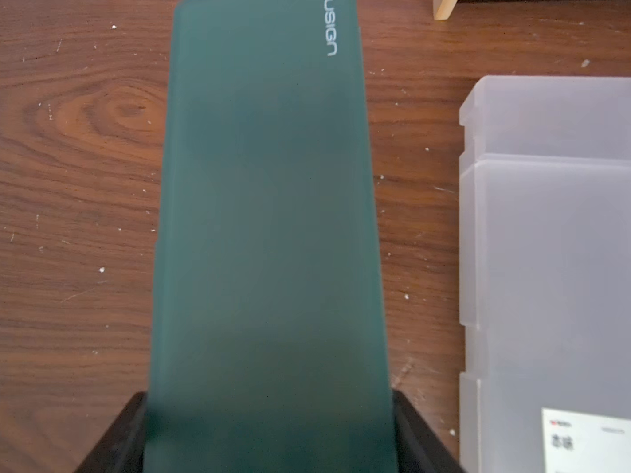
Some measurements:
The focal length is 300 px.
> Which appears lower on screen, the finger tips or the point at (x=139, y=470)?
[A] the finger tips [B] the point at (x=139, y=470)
B
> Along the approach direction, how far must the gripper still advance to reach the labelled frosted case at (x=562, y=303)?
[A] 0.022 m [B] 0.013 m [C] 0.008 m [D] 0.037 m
D
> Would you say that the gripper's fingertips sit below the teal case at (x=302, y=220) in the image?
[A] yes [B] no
A
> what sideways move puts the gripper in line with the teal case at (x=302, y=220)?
right by 0.007 m
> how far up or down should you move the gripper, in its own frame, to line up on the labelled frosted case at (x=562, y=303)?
up by 0.002 m
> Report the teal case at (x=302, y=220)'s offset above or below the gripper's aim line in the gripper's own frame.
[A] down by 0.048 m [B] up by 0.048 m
B
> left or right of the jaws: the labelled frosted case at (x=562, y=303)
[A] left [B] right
B
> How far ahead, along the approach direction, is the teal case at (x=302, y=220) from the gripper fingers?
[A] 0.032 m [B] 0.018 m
B
